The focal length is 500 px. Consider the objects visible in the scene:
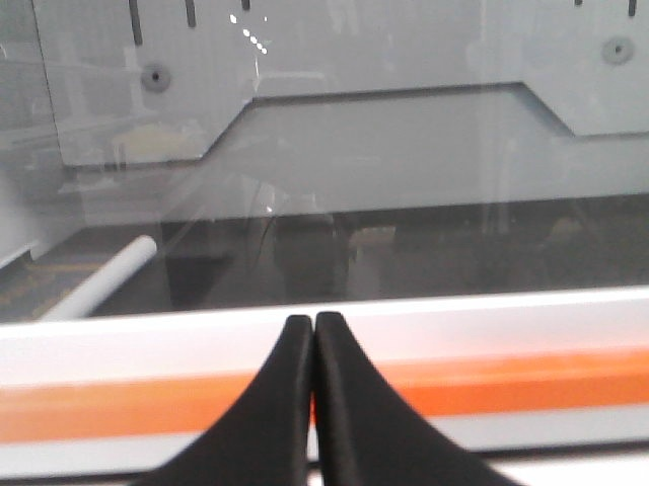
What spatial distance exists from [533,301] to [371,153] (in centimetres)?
73.0

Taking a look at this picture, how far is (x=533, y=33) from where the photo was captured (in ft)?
3.047

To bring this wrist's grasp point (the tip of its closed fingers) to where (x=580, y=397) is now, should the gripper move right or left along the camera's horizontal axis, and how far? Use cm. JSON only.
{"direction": "right", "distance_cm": 14.4}

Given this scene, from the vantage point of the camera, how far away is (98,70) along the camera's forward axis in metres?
0.918

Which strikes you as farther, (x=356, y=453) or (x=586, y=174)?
(x=586, y=174)

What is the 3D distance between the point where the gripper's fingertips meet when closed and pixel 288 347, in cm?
2.5

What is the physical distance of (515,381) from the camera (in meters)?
0.265

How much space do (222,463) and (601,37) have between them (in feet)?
3.632

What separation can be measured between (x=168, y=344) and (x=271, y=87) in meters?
0.747

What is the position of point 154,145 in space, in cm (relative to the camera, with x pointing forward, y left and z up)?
(94.6, 29.6, 14.3)

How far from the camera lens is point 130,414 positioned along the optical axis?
0.265 m

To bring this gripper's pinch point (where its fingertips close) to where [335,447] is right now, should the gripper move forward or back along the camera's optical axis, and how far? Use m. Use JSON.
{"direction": "back", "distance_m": 0.052}

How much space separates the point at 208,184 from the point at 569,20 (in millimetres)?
745

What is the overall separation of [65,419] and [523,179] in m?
0.954

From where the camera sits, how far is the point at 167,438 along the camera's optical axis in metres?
0.287

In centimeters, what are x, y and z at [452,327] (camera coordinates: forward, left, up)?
(27.8, -7.8, -5.9)

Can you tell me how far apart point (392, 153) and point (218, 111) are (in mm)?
347

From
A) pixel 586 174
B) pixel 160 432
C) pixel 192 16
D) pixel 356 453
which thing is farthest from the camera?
pixel 586 174

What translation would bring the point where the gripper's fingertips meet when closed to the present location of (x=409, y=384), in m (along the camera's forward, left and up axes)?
(0.143, -0.051, -0.056)

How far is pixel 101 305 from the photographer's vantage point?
23.40 inches

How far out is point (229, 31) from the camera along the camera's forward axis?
917 mm

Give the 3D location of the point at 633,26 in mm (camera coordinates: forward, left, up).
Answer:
(918, -588, 356)

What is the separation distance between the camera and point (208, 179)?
987 mm

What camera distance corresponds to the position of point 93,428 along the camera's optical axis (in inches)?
10.48

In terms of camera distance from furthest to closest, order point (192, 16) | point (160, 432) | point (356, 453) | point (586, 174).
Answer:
1. point (586, 174)
2. point (192, 16)
3. point (160, 432)
4. point (356, 453)

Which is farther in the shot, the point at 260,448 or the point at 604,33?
the point at 604,33

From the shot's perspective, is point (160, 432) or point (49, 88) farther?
point (49, 88)
